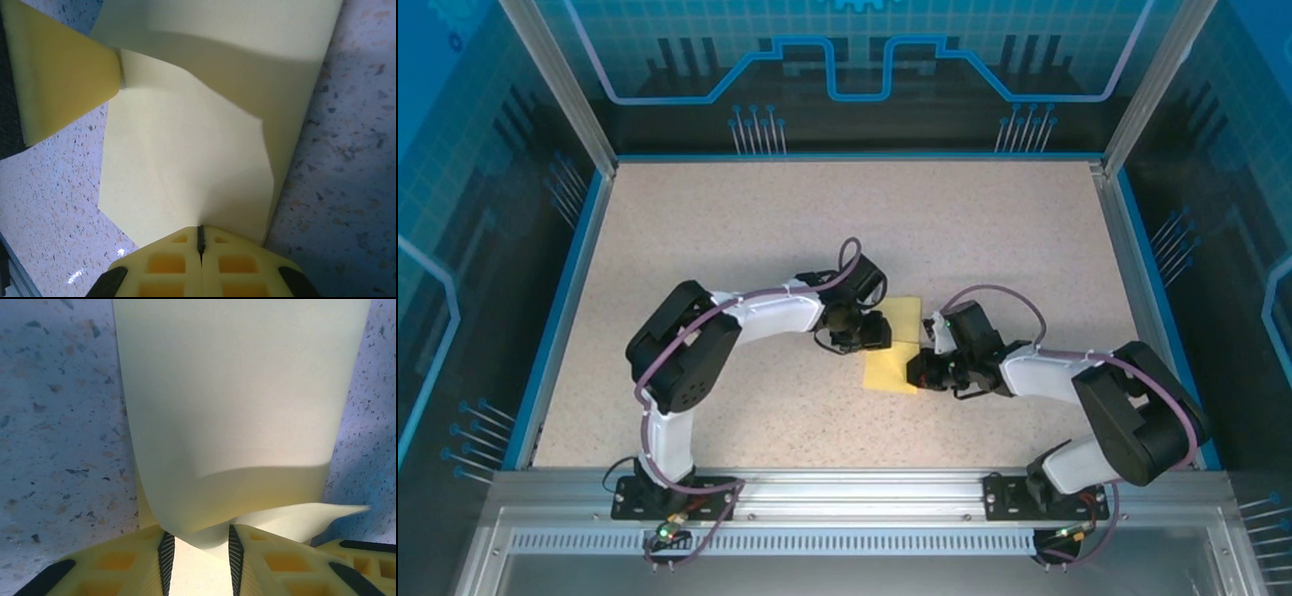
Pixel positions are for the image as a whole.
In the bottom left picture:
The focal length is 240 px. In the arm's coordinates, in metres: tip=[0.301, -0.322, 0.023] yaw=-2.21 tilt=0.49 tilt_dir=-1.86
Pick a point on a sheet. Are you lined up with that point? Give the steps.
Sheet: pixel (241, 392)
Spot straight below the gripper: (190, 521)
Error right in the image: about 0.021 m
Error up in the image: about 0.053 m
Image right, in the arm's axes = (cos(yaw), sin(yaw)) = (cos(-2.21), sin(-2.21)) = (-0.597, -0.803)
Image up, in the arm's axes = (-sin(yaw), cos(yaw)) = (0.803, -0.597)
Move = error right * image right + error up * image up = 0.021 * (-0.597, -0.803) + 0.053 * (0.803, -0.597) = (0.030, -0.049) m
Target = tip + move = (0.301, -0.322) + (0.030, -0.049) = (0.331, -0.371) m
Distance to move = sqrt(0.030^2 + (-0.049)^2) = 0.057 m
Lined up (within 0.02 m)? 0.057 >= 0.02, so no
